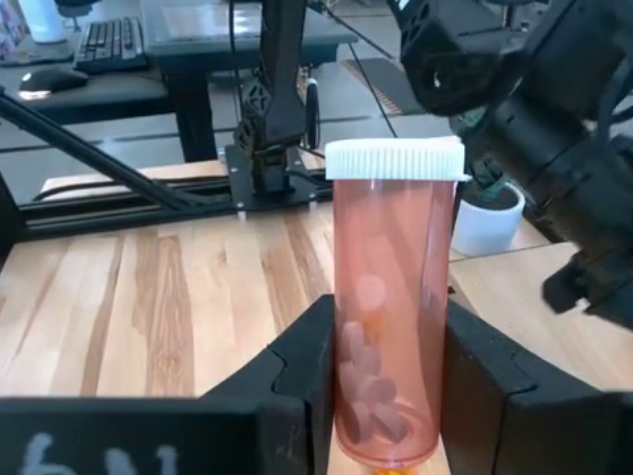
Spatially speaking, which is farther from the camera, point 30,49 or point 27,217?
point 30,49

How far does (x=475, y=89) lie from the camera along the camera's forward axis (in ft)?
0.892

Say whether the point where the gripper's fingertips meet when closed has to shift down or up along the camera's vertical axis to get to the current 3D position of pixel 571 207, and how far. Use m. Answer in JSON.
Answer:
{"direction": "up", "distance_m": 0.037}

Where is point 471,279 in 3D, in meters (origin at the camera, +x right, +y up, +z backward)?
(0.173, -0.046, -0.469)

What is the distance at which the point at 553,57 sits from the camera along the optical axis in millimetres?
235

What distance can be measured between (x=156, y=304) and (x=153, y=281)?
0.041 m

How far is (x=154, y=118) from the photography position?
2.622 m

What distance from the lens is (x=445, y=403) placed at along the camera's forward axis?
3.30 inches

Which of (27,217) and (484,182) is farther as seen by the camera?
(27,217)

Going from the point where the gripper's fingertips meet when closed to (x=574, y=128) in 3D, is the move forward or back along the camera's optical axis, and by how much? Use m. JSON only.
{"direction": "forward", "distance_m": 0.140}

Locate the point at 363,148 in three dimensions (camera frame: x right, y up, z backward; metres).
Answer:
(0.009, 0.016, -0.078)

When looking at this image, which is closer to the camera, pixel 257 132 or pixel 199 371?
pixel 199 371

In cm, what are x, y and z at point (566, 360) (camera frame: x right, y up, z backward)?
(23.0, -11.4, -38.0)

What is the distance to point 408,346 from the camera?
0.080 m

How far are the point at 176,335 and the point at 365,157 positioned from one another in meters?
0.439

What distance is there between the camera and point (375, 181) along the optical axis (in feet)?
0.256

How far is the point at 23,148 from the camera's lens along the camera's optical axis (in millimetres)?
2396

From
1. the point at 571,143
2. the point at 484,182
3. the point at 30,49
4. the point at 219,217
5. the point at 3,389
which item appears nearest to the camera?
the point at 571,143

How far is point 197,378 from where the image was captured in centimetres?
42.5

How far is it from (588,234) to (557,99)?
0.083 m

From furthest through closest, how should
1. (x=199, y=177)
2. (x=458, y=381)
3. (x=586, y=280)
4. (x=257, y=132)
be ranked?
(x=199, y=177) → (x=257, y=132) → (x=586, y=280) → (x=458, y=381)

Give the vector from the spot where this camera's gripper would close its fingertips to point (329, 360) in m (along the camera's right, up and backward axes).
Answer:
(-0.014, -0.004, 0.029)

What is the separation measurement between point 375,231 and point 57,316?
521mm

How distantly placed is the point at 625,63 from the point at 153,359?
0.455 meters

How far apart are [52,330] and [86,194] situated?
0.252 metres

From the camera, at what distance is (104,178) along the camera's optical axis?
702 millimetres

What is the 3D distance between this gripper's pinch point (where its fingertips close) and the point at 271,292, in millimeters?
421
